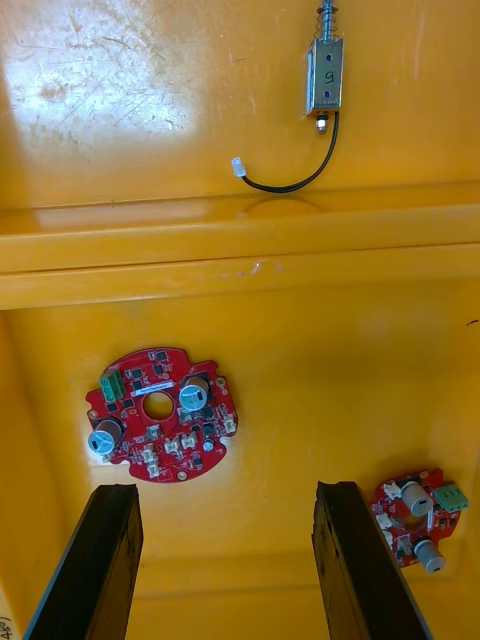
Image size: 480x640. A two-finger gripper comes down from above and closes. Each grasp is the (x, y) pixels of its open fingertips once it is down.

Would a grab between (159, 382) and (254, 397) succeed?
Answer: Yes

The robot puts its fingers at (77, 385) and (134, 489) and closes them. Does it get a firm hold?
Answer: Yes

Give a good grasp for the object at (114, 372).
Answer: [[192, 359], [217, 472]]

